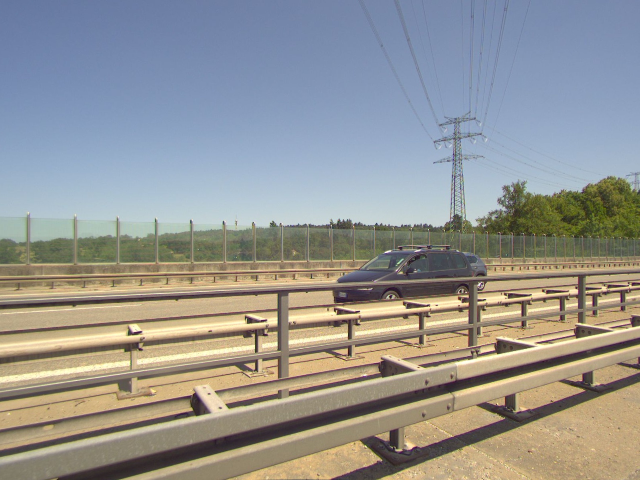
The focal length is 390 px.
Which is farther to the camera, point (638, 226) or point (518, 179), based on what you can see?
point (518, 179)

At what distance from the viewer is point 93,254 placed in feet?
66.7

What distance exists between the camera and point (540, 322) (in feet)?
24.8

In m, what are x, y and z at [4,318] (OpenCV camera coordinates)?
(-7.43, 1.78, 8.97)

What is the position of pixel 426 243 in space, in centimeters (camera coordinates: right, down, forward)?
(902, 29, 3390)

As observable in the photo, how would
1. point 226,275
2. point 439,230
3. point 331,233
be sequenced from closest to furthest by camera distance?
point 226,275
point 331,233
point 439,230

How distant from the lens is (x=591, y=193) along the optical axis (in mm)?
82070

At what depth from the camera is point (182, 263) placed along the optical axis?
22673mm

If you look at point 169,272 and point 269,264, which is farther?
point 269,264

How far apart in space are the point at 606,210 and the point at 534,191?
16323 mm

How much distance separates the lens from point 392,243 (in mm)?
31725

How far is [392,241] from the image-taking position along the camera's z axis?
1261 inches

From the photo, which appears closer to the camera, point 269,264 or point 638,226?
point 269,264

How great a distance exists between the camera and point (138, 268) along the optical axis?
841 inches

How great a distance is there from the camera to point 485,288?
7.51 m

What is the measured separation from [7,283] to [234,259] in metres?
11.5

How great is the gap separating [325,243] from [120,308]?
61.9ft

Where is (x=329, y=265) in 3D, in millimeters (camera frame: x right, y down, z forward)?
(637, 1683, 26890)

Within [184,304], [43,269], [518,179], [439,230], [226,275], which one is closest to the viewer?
[184,304]

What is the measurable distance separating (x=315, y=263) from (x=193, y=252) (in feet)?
27.9

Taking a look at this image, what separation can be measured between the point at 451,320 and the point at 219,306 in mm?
6303

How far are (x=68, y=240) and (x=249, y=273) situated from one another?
1003 cm

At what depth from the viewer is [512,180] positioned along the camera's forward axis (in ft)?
263
